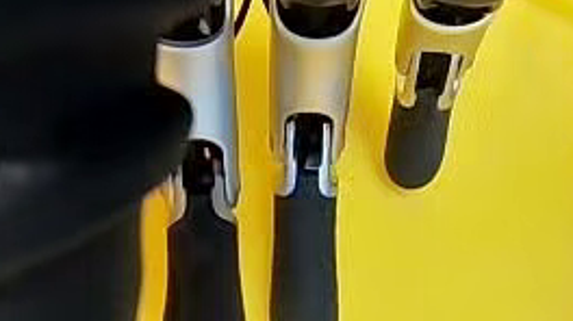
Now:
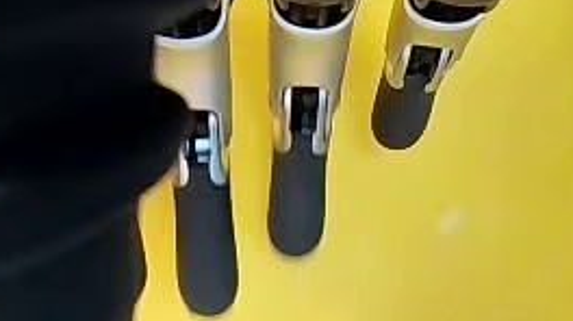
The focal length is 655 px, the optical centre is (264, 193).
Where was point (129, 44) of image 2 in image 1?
on the gripper
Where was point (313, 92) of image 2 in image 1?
moved
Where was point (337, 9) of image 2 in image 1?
on the gripper
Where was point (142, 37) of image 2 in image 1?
on the gripper
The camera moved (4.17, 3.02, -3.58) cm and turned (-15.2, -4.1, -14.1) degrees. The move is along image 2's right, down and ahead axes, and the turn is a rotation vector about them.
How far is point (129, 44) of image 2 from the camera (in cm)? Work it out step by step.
Same point in image 1: it moves with the camera, so can't triangulate
Depth ≈ 5.8 cm
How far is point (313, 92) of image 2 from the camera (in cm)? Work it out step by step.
Same point in image 1: it moved, so can't triangulate
Depth ≈ 14.2 cm
